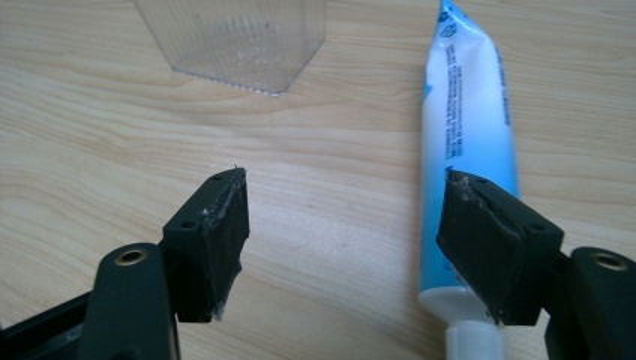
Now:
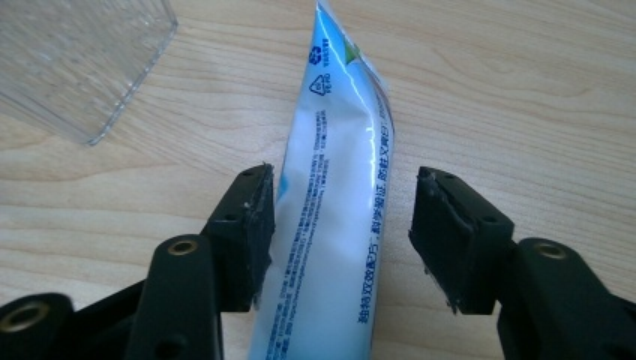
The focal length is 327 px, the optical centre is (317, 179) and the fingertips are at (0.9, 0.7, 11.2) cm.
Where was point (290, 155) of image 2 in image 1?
[429, 75]
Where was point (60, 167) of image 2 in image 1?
[260, 106]
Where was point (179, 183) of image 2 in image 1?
[342, 112]
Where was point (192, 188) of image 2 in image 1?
[351, 114]
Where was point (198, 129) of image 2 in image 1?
[350, 86]
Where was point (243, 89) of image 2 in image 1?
[377, 66]
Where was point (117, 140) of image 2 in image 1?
[295, 93]
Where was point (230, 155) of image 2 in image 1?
[375, 97]
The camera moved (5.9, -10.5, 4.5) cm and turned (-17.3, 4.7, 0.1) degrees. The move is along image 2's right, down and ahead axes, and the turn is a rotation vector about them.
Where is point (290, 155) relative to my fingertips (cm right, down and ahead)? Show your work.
In image 1: (429, 75)
Lens distortion: small
Without the rotation = (429, 75) rotated by (17.3, -4.7, -0.1) degrees = (415, -45)
Shift in y = -45 - 155 = -200 px
Pixels from centre = -45 - 179 = -224 px
Depth = (focal length * move down - pixels from centre * move ahead) / shift = (327 * (-10.5) - (-224) * 4.5) / (-200) = (-3433.5 - (-1008)) / (-200) = -2425.5 / (-200) = 12.1 cm
Right of the camera = (x - centre x) * depth / focal length = (290 - 317) * 12.1 / 327 = -1.0 cm
Down from the camera = (y - centre y) * depth / focal length = (155 - 179) * 12.1 / 327 = -0.9 cm
From the fingertips = (right, down, depth) - fingertips = (-1.0, -0.9, 12.1) - (0.9, 0.7, 11.2) = (-1.9, -1.6, 0.9) cm
Would closing now pinch that exact spot? maybe
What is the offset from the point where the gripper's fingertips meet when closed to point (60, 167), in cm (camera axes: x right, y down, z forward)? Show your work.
In image 1: (260, 106)
Lens distortion: small
Without the rotation = (260, 106) rotated by (17.3, -4.7, -0.1) degrees = (222, -12)
Shift in y = -12 - 167 = -179 px
Pixels from centre = -12 - 179 = -191 px
Depth = (focal length * move down - pixels from centre * move ahead) / shift = (327 * (-10.5) - (-191) * 4.5) / (-179) = (-3433.5 - (-859.5)) / (-179) = -2574 / (-179) = 14.4 cm
Right of the camera = (x - centre x) * depth / focal length = (60 - 317) * 14.4 / 327 = -11.3 cm
Down from the camera = (y - centre y) * depth / focal length = (167 - 179) * 14.4 / 327 = -0.5 cm
From the fingertips = (right, down, depth) - fingertips = (-11.3, -0.5, 14.4) - (0.9, 0.7, 11.2) = (-12.2, -1.2, 3.2) cm
Would closing now pinch that exact spot? no
